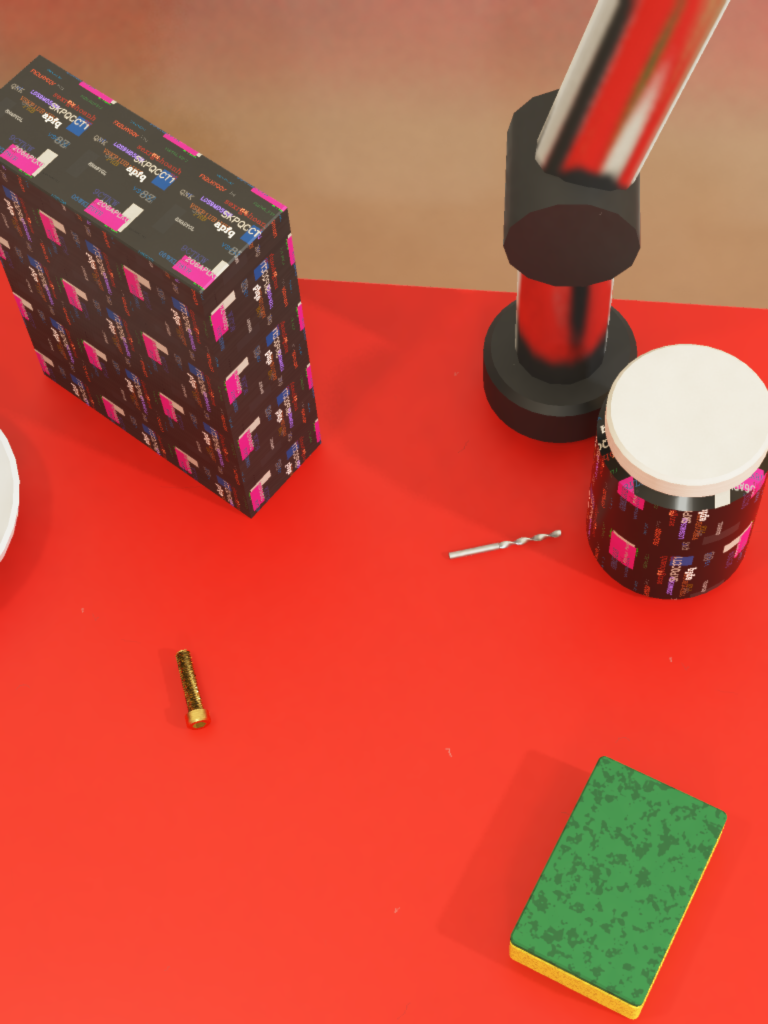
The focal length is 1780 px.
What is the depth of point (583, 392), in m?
0.936
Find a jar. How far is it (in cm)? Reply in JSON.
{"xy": [678, 471], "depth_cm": 81.3}
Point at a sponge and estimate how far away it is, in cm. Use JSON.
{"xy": [617, 886], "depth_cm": 81.2}
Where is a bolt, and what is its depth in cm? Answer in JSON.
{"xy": [191, 692], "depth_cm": 89.1}
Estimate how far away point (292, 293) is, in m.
0.841
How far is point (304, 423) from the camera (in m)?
0.935
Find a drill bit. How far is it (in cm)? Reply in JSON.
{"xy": [501, 545], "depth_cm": 93.1}
